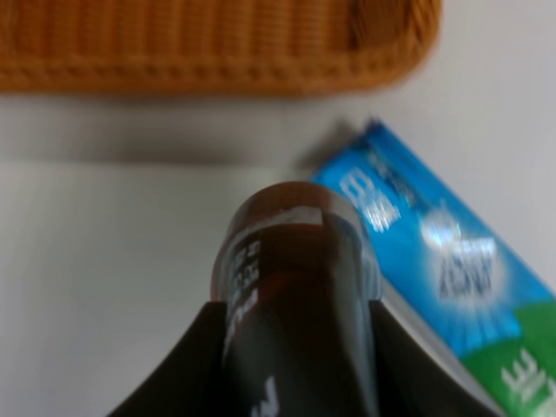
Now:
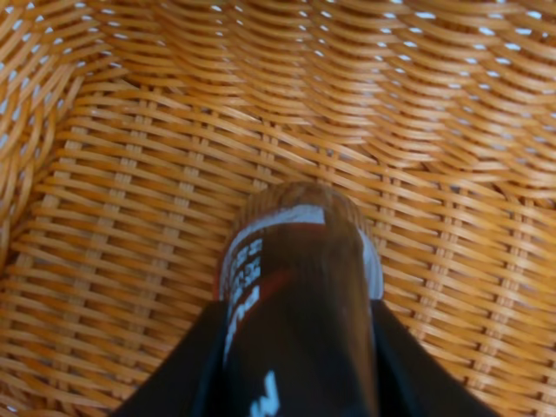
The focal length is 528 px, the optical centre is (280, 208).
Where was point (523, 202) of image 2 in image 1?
out of view
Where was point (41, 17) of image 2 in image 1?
out of view
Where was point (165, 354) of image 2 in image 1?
on the gripper
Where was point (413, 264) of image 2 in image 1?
out of view
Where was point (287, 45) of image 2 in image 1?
out of view
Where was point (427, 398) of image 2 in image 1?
on the gripper
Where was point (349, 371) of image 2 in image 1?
on the gripper
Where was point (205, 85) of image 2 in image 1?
out of view
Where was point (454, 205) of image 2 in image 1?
out of view
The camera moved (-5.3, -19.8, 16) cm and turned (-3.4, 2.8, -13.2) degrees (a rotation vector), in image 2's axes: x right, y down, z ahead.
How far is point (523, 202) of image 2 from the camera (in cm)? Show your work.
Match in image 1: out of view, so can't triangulate
Estimated depth ≈ 18.6 cm
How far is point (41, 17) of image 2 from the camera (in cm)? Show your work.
Match in image 1: out of view, so can't triangulate
Estimated depth ≈ 17.2 cm
